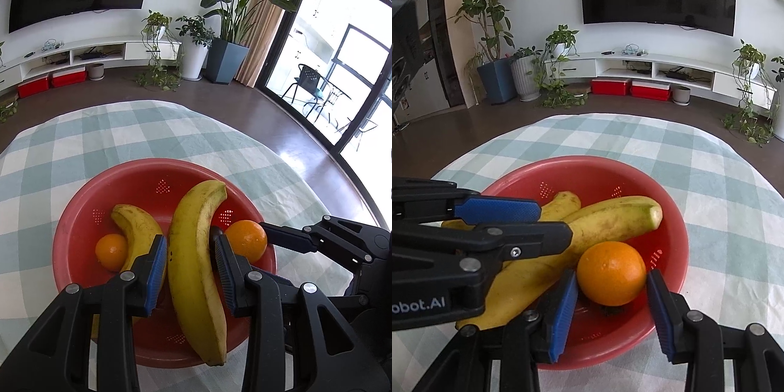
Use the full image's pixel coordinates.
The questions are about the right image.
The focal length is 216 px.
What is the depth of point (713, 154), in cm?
31.0
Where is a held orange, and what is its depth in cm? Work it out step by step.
Location: (611, 274)
Edge pixels: (576, 272), (645, 276)
Span in pixels = sqrt((645 - 576)**2 + (276 - 272)**2) = 69 px
True span ~ 3.6 cm
Distance = focal length * true span / span in pixels = 216 * 3.6 / 69 = 11.3 cm
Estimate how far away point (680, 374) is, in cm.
12.8
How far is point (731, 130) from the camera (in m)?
1.359
